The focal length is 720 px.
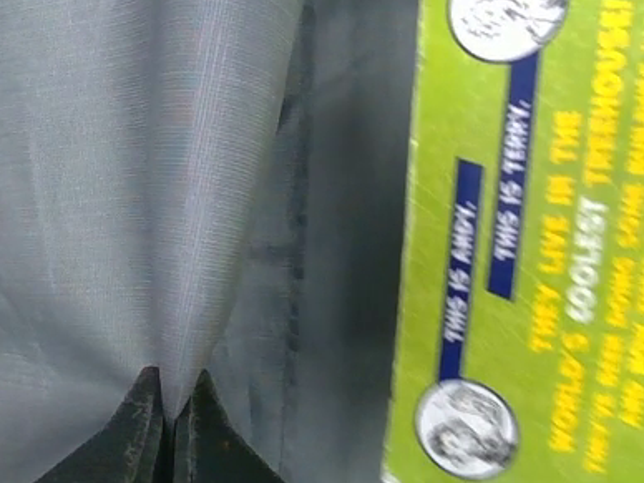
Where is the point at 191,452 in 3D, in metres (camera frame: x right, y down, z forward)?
(-0.018, 0.028, 0.093)

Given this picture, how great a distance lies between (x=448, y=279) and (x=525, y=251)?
0.018m

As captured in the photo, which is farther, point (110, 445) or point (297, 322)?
point (297, 322)

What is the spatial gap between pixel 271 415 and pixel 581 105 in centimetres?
14.2

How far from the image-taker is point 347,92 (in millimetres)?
248

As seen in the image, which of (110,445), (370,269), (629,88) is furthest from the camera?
(370,269)

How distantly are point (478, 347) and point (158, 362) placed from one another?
73 millimetres

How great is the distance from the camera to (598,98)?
6.04 inches

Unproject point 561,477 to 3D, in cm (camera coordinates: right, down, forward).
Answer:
(5.1, 5.2, 16.2)

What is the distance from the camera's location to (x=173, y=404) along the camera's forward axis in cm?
11.6

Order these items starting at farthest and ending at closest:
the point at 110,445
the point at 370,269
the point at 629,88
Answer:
the point at 370,269
the point at 629,88
the point at 110,445

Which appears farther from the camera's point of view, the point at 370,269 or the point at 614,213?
the point at 370,269

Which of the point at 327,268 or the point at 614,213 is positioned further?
the point at 327,268

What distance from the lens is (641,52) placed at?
0.149m

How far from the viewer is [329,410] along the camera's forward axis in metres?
0.245

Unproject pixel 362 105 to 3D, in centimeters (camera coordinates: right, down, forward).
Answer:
(1.2, -4.5, 24.8)

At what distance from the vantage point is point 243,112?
0.144 m

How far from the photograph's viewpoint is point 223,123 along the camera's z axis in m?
0.143

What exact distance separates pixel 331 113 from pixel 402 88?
0.079 ft

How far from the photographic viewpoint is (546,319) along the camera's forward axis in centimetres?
16.1

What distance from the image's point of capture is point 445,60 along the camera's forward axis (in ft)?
0.545

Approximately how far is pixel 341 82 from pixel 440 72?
0.280ft

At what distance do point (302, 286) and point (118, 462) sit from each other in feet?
0.531
